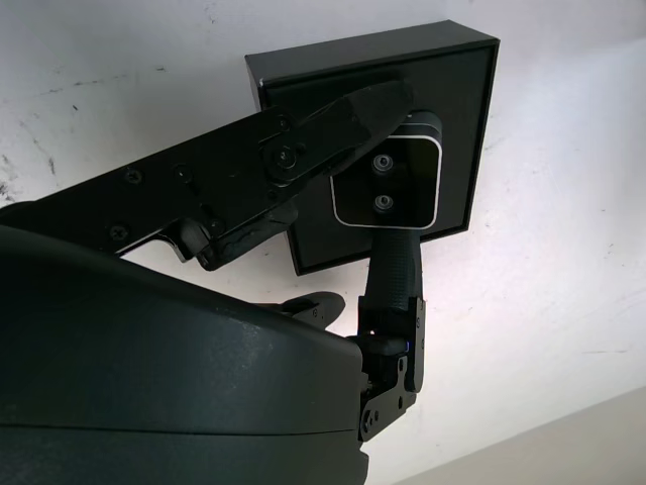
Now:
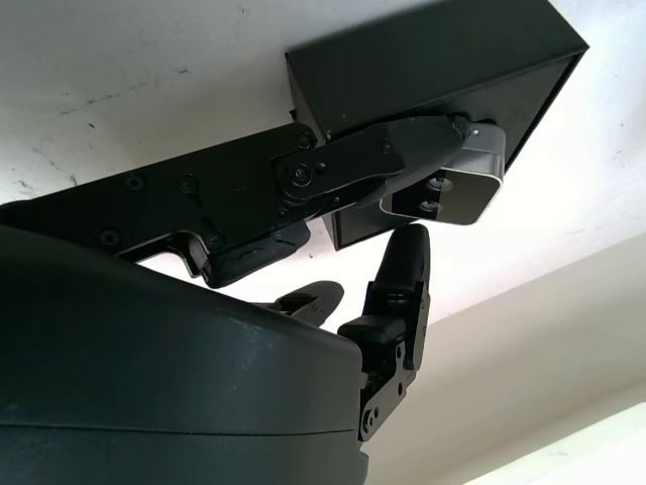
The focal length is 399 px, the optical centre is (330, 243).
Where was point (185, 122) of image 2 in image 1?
[158, 120]
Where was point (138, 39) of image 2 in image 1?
[122, 30]
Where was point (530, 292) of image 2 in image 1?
[572, 442]
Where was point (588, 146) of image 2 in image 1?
[579, 225]
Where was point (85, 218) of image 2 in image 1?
on the gripper
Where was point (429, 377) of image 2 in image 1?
out of view
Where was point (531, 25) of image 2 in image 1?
[452, 33]
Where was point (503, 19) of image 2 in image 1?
[429, 33]
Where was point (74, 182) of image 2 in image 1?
[51, 166]
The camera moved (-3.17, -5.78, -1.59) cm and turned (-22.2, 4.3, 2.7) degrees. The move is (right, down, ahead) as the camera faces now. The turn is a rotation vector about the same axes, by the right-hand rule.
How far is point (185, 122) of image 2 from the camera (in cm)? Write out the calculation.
Match in image 1: (158, 120)
Lens distortion: small
Without the rotation = (158, 120) rotated by (22.2, -4.3, -2.7) degrees = (63, -82)
Shift in y = -82 - 122 = -204 px
Pixels from centre = -82 - 243 = -325 px
Depth = (focal length * move down - pixels from centre * move ahead) / shift = (399 * (-5.78) - (-325) * (-1.59)) / (-204) = (-2306.22 - 516.75) / (-204) = -2822.97 / (-204) = 13.8 cm
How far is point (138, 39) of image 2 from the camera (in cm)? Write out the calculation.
Match in image 1: (122, 30)
Lens distortion: small
Without the rotation = (122, 30) rotated by (22.2, -4.3, -2.7) degrees = (-29, -243)
Shift in y = -243 - 39 = -282 px
Pixels from centre = -243 - 243 = -486 px
Depth = (focal length * move down - pixels from centre * move ahead) / shift = (399 * (-5.78) - (-486) * (-1.59)) / (-282) = (-2306.22 - 772.74) / (-282) = -3078.96 / (-282) = 10.9 cm
